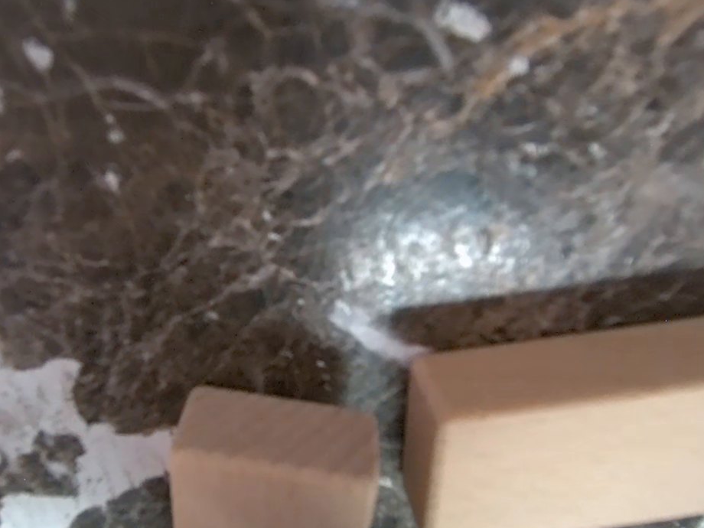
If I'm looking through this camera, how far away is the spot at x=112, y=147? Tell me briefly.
Approximately 0.057 m.

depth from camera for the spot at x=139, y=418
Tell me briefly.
About 0.077 m.

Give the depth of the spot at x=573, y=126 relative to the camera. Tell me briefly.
0.070 m, roughly.

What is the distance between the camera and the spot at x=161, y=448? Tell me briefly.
0.081 m, roughly.

